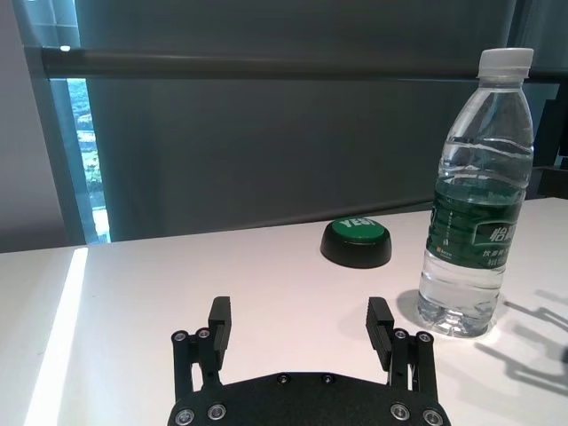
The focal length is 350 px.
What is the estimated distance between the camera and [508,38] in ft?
4.074

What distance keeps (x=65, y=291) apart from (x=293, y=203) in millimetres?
763

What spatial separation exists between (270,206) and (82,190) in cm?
48.6

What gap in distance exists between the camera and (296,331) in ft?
0.960

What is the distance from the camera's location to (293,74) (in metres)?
0.701

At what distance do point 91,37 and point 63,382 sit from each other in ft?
2.382

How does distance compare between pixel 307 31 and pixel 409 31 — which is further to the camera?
pixel 409 31

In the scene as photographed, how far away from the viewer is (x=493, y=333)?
0.952 feet

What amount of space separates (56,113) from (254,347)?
51.4cm

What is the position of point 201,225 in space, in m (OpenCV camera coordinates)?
(-0.222, 0.037, 0.967)

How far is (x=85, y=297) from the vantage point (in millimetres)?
332

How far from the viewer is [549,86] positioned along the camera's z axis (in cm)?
120.2

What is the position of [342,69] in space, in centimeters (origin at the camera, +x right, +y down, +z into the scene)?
(13.2, -30.8, 74.7)

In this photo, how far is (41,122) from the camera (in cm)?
42.1

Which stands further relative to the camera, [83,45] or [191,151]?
[191,151]

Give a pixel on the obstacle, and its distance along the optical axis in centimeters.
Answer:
(475, 204), 24.7 centimeters

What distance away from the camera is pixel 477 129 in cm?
23.9

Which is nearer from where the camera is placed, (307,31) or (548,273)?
(548,273)
